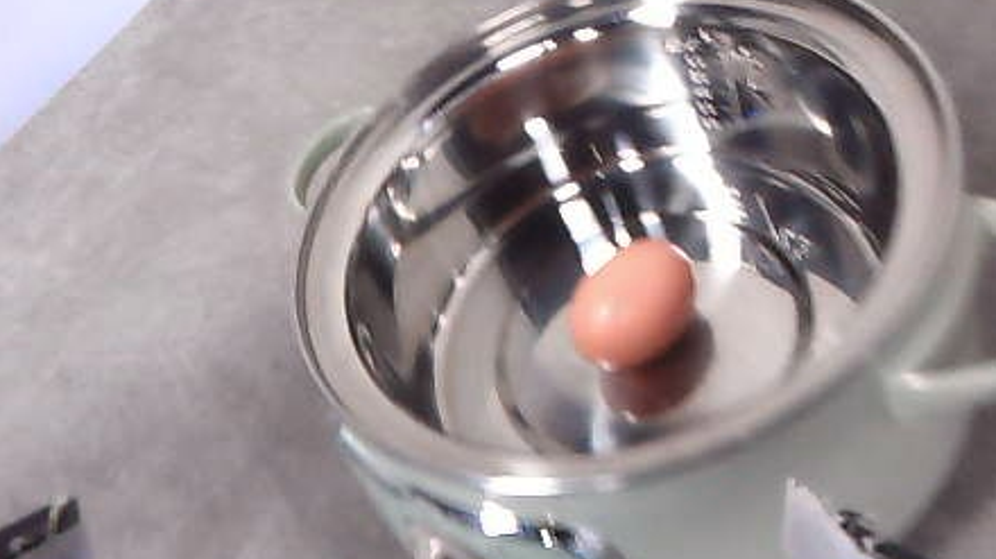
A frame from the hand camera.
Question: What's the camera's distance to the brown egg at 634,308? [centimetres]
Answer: That's 38.8 cm.

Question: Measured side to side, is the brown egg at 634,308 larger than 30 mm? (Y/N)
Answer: Y.

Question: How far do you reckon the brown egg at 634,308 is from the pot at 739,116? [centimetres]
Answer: 9.9 cm or so.

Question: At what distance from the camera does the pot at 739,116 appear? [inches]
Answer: That's 16.6 in.

